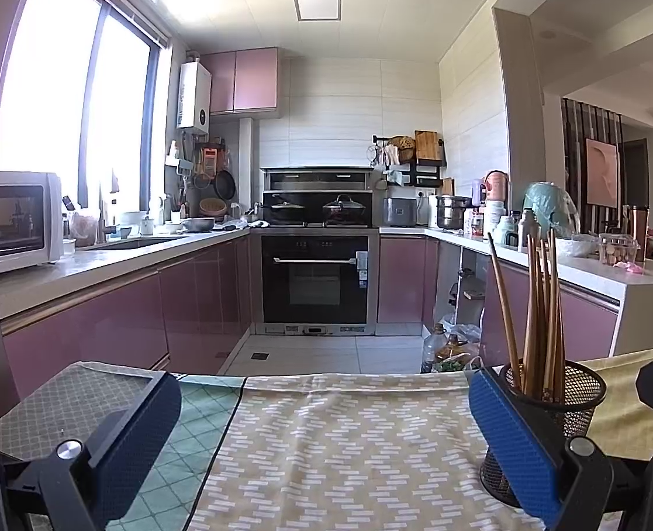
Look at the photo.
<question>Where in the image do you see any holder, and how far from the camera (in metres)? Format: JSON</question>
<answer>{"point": [565, 407], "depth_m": 0.18}</answer>
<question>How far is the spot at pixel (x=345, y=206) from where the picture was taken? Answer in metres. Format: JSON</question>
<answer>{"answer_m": 2.58}</answer>
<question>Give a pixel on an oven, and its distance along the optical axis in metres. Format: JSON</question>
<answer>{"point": [316, 284], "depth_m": 2.51}</answer>
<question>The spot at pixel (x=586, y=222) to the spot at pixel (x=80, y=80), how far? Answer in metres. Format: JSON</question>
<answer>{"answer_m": 4.25}</answer>
